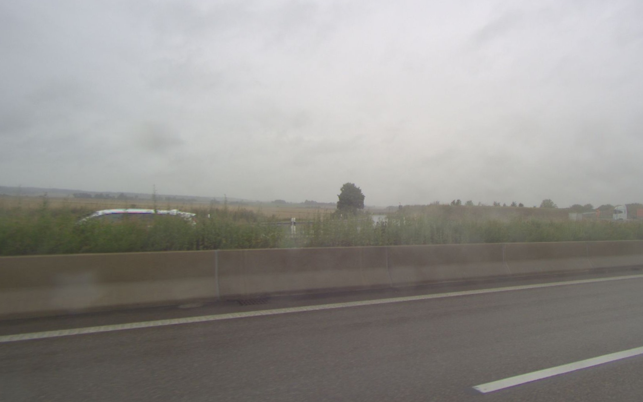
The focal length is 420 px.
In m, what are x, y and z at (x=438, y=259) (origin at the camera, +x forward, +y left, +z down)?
(9.42, -2.70, 1.29)

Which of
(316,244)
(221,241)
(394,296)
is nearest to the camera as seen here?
(394,296)

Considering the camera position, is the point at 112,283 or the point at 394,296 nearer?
the point at 112,283

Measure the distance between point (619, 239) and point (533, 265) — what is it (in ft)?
14.3

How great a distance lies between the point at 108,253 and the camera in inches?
271

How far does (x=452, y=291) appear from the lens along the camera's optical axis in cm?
790

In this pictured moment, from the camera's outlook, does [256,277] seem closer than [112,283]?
No

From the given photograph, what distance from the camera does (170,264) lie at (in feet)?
23.6

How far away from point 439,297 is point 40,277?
6.32 meters

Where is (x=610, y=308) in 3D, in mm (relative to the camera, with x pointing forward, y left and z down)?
(6291, -4629, 1649)

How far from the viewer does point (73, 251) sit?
701cm

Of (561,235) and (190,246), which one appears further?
(561,235)

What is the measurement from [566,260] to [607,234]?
2672mm

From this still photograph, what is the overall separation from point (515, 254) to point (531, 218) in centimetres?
249

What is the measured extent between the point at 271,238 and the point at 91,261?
300cm

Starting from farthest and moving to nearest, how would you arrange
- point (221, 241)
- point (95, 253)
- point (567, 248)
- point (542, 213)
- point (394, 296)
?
point (542, 213)
point (567, 248)
point (221, 241)
point (394, 296)
point (95, 253)

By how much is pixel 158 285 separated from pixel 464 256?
21.8 feet

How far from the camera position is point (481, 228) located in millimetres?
10840

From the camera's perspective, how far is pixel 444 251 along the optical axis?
9.50m

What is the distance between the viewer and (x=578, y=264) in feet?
37.3

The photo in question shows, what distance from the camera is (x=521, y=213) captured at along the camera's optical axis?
39.0 feet

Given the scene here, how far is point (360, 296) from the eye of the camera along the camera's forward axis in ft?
27.4

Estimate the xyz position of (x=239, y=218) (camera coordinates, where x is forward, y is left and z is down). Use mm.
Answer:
(8920, 1684, 356)
